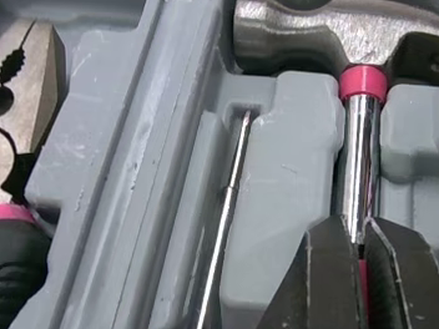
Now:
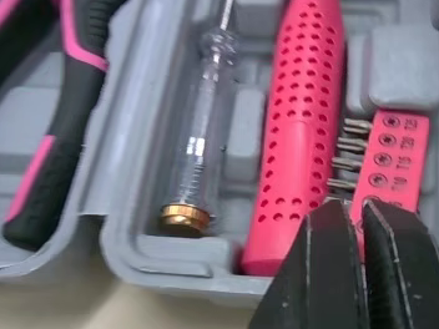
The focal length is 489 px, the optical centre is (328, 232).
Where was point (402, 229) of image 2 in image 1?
on the gripper
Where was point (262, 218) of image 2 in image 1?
out of view
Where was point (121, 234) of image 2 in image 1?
out of view
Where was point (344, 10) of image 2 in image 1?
hidden
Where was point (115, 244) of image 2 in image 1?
out of view
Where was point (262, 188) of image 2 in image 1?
out of view
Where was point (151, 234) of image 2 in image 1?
out of view
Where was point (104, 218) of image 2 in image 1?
out of view
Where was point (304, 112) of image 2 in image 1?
out of view
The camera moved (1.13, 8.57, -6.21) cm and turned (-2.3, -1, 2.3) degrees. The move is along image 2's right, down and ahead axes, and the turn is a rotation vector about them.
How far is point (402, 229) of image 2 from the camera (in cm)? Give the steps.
Same point in image 1: it moves with the camera, so can't triangulate
Depth by eye ≈ 7.7 cm
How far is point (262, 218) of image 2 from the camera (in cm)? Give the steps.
Same point in image 1: out of view, so can't triangulate
Depth by eye ≈ 13.1 cm
